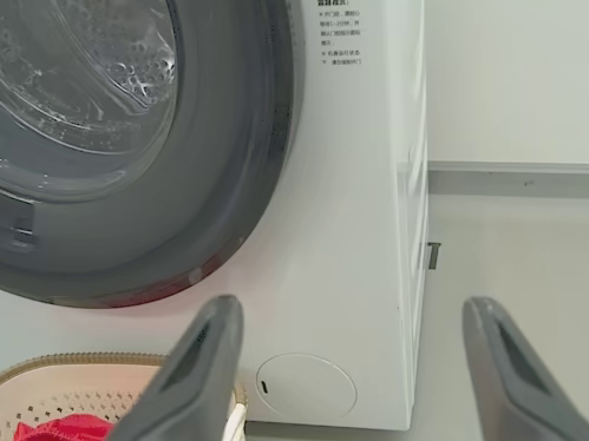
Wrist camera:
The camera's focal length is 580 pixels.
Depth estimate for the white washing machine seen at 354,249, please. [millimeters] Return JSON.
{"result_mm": 474}
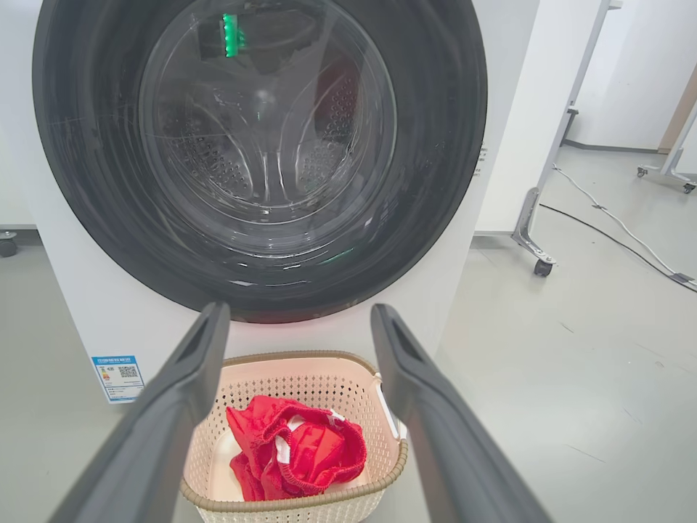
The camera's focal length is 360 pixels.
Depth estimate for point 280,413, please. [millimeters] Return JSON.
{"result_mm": 410}
